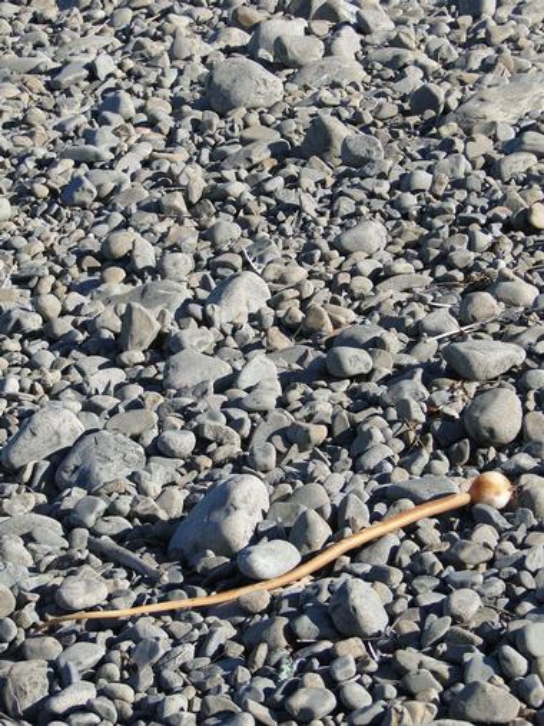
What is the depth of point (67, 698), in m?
3.119
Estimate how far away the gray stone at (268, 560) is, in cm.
337.5
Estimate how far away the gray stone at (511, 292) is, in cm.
435.2
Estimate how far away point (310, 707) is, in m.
2.971
